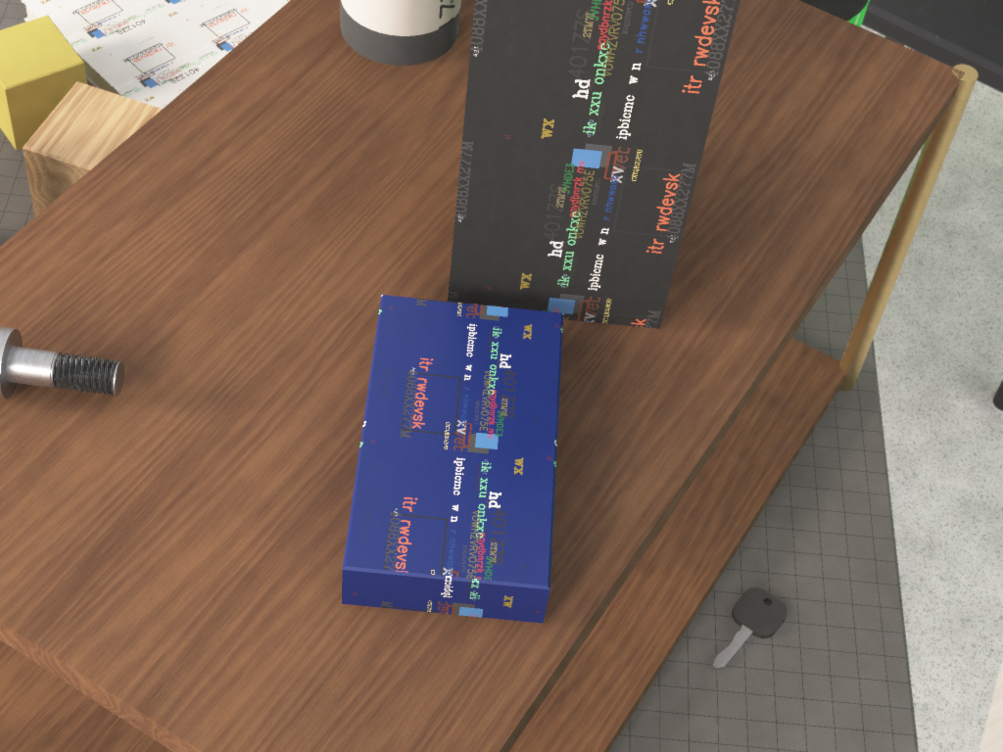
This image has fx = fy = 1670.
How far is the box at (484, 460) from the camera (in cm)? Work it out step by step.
Physical span ≈ 6.1 cm
Edges: (359, 448), (555, 468)
Span in pixels = √((555 - 359)² + (468 - 448)²) = 197 px
Distance from the camera = focal length · physical span / span in pixels = 1670 · 6.1 / 197 = 51.7 cm
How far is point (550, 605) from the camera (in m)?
0.51
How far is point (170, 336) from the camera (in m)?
0.56
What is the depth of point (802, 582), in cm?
76.8
